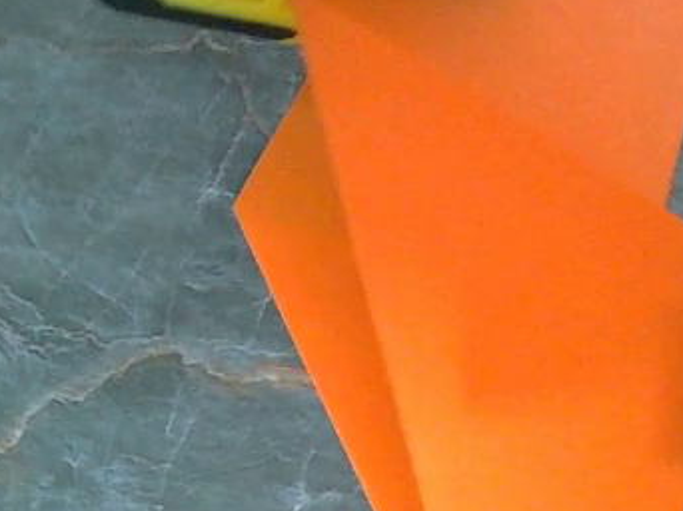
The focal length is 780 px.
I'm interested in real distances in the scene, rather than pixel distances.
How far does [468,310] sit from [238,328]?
0.069 m

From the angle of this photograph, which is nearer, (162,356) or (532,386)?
(532,386)

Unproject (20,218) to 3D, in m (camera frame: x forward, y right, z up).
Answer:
(0.195, -0.076, 0.008)

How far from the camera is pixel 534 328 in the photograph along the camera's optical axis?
11.5 cm

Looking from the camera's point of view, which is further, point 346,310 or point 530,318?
point 346,310

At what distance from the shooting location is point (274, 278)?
6.86 inches

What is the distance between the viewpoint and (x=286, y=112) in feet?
0.663

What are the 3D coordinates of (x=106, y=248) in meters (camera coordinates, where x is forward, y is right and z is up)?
(0.187, -0.054, 0.001)

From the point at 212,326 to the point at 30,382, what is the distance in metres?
0.040

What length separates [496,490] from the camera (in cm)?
11.4

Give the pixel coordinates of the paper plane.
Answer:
[524,302]

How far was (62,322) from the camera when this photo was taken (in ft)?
0.579

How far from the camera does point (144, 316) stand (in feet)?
0.573

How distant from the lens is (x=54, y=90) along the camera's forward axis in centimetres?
21.8

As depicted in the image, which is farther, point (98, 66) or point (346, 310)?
point (98, 66)

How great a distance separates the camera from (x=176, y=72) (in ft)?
0.708

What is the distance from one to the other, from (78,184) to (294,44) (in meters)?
0.067
